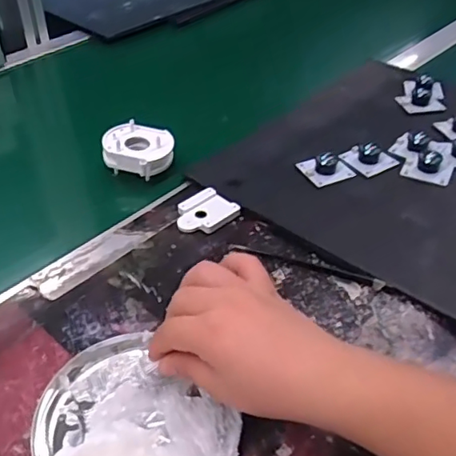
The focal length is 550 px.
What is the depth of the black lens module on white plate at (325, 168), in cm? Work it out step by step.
Edges: (295, 164), (356, 175)
Real size ~ 6.1 cm
Size in pixels = sqrt((356 - 295)**2 + (175 - 164)**2) = 62 px
Depth = focal length * real size / size in pixels = 550 * 6.1 / 62 = 54.1 cm
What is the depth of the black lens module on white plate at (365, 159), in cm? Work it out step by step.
Edges: (338, 155), (399, 162)
Real size ~ 6.2 cm
Size in pixels = sqrt((399 - 338)**2 + (162 - 155)**2) = 61 px
Depth = focal length * real size / size in pixels = 550 * 6.2 / 61 = 55.9 cm
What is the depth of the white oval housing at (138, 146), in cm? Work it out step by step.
Edges: (101, 147), (174, 147)
Real size ~ 7.5 cm
Size in pixels = 174 - 101 = 73 px
Depth = focal length * real size / size in pixels = 550 * 7.5 / 73 = 56.5 cm
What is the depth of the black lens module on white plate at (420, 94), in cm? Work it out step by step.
Edges: (395, 96), (444, 96)
Real size ~ 5.9 cm
Size in pixels = 444 - 395 = 49 px
Depth = focal length * real size / size in pixels = 550 * 5.9 / 49 = 66.2 cm
